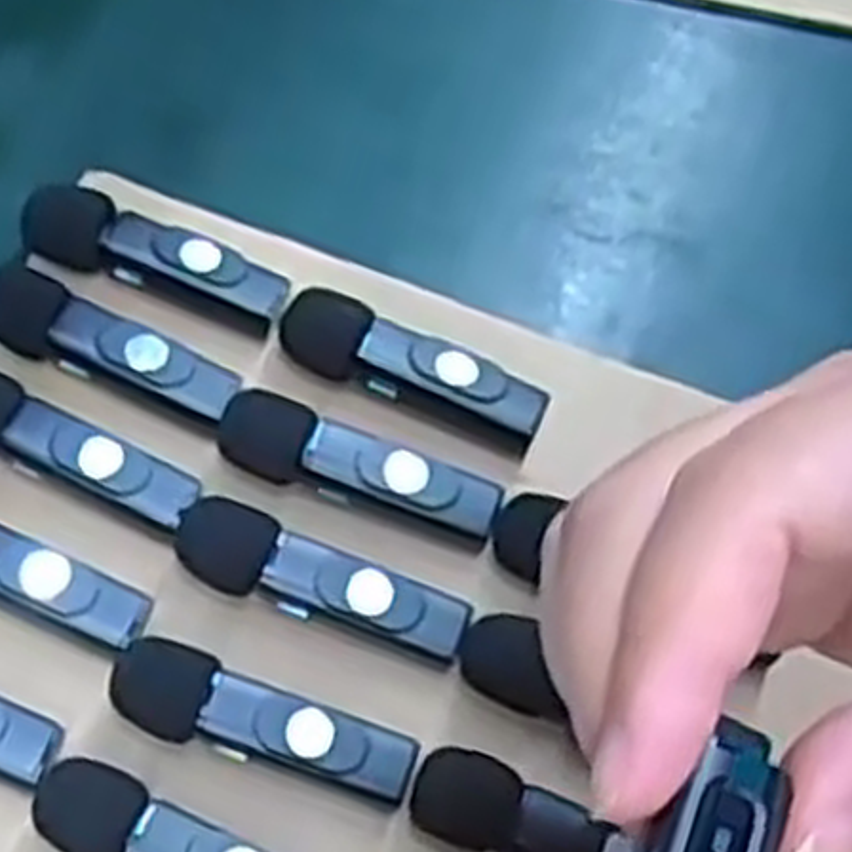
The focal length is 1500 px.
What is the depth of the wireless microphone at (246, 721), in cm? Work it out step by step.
Edge pixels: (112, 672), (415, 774)
Physical size parallel to the image plane ≈ 6.7 cm
Apparent size = √((415 − 112)² + (774 − 672)²) = 320 px
Depth = focal length × physical size ÷ apparent size = 1500 × 6.7 ÷ 320 = 31.4 cm
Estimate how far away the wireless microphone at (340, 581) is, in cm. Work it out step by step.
Edge pixels: (179, 526), (461, 642)
Physical size parallel to the image plane ≈ 6.7 cm
Apparent size = √((461 − 179)² + (642 − 526)²) = 305 px
Depth = focal length × physical size ÷ apparent size = 1500 × 6.7 ÷ 305 = 33.0 cm
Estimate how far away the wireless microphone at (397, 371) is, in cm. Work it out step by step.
Edge pixels: (282, 314), (541, 422)
Physical size parallel to the image plane ≈ 6.6 cm
Apparent size = √((541 − 282)² + (422 − 314)²) = 281 px
Depth = focal length × physical size ÷ apparent size = 1500 × 6.6 ÷ 281 = 35.2 cm
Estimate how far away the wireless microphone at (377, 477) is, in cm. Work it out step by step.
Edge pixels: (221, 416), (492, 526)
Physical size parallel to the image plane ≈ 6.6 cm
Apparent size = √((492 − 221)² + (526 − 416)²) = 292 px
Depth = focal length × physical size ÷ apparent size = 1500 × 6.6 ÷ 292 = 33.9 cm
